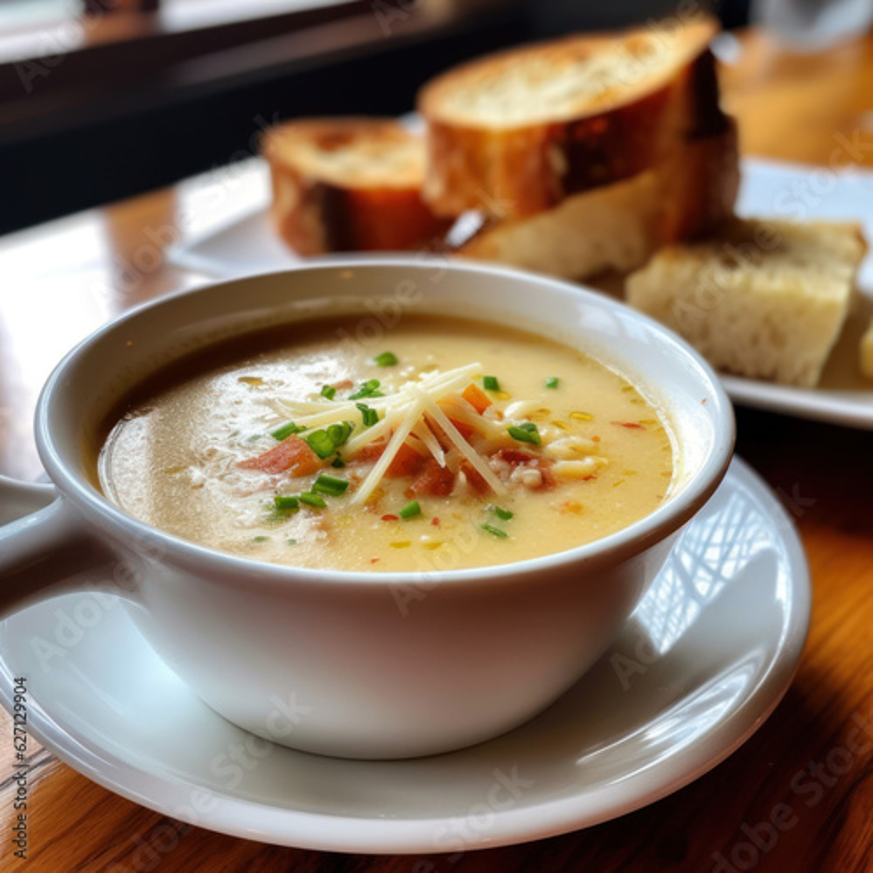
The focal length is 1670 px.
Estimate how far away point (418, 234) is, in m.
0.53
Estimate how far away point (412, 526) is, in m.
0.29
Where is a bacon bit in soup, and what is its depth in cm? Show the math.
Pixel: (285, 460)
Endpoints: (238, 465), (316, 456)
Size in pixels = sqrt((316 - 238)^2 + (465 - 456)^2) = 79 px
Real size: about 1.4 cm
Depth = focal length * real size / size in pixels = 1670 * 1.4 / 79 = 29.6 cm
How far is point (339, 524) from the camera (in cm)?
28.7
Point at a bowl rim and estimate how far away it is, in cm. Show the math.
Pixel: (470, 575)
Endpoints: (41, 460), (732, 449)
Size in pixels = sqrt((732 - 41)^2 + (460 - 449)^2) = 691 px
Real size: about 10.8 cm
Depth = focal length * real size / size in pixels = 1670 * 10.8 / 691 = 26.1 cm
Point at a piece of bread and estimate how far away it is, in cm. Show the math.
Pixel: (564, 116)
Endpoints: (428, 161), (714, 70)
Size in pixels = sqrt((714 - 428)^2 + (161 - 70)^2) = 300 px
Real size: about 9.0 cm
Depth = focal length * real size / size in pixels = 1670 * 9.0 / 300 = 50.1 cm
